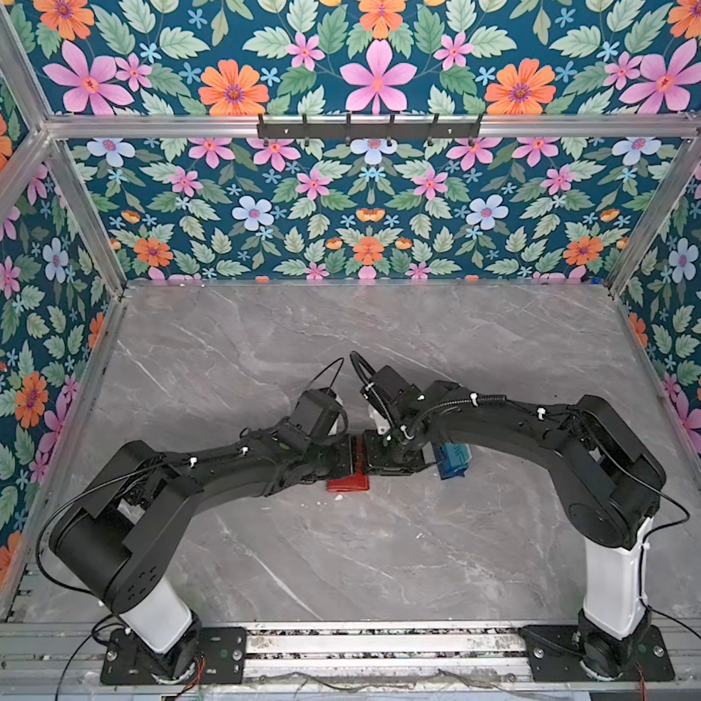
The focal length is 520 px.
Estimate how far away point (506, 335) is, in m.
1.14
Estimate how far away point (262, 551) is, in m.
0.86
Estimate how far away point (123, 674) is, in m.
0.75
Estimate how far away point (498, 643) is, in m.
0.77
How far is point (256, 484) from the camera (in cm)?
63.7
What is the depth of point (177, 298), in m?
1.22
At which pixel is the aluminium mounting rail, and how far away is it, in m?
(298, 657), 0.769 m
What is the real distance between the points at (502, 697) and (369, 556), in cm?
26.1
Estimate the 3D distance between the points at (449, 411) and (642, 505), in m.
0.23
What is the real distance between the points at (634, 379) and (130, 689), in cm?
104.1
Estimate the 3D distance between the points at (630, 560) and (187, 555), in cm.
64.6
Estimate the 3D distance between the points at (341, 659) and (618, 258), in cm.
101.6
